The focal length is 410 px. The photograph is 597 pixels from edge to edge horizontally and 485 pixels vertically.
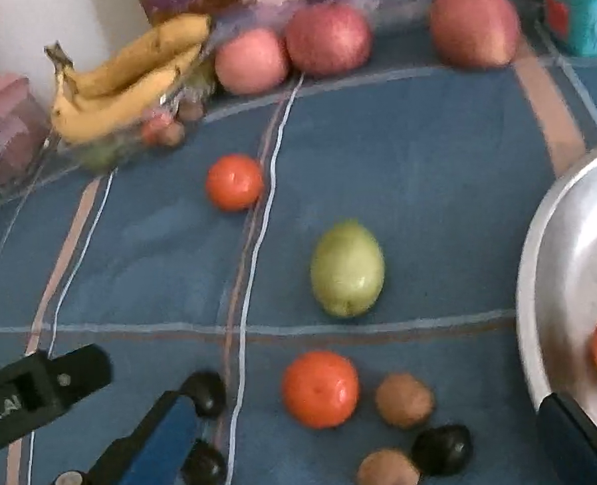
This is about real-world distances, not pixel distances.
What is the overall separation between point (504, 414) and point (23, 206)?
1.952 ft

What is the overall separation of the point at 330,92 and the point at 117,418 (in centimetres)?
29.4

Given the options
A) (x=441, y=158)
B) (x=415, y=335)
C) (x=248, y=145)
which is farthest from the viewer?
(x=248, y=145)

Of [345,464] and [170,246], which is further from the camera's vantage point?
[170,246]

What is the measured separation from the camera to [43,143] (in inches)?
21.90

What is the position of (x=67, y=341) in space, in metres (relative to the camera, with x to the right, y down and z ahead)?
(-0.190, 0.074, 0.285)

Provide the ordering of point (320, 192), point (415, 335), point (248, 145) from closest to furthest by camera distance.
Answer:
point (415, 335) → point (320, 192) → point (248, 145)

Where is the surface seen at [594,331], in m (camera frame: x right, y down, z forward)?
(0.139, 0.040, 0.153)

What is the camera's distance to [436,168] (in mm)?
240

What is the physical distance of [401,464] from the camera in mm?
145

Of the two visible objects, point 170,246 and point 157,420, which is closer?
point 157,420

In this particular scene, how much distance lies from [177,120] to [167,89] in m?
0.035

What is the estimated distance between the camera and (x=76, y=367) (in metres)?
0.133

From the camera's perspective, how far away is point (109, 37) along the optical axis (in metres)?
0.476

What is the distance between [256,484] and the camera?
0.576 ft

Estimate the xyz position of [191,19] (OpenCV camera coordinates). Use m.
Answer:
(-0.103, -0.200, 0.321)

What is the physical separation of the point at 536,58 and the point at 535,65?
0.043 ft

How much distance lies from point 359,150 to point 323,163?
2.7cm

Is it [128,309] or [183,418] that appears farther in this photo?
[128,309]

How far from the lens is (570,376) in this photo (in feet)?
0.472

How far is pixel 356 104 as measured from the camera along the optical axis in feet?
0.998

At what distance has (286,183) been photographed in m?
0.282

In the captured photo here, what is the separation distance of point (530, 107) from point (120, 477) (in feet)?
0.975
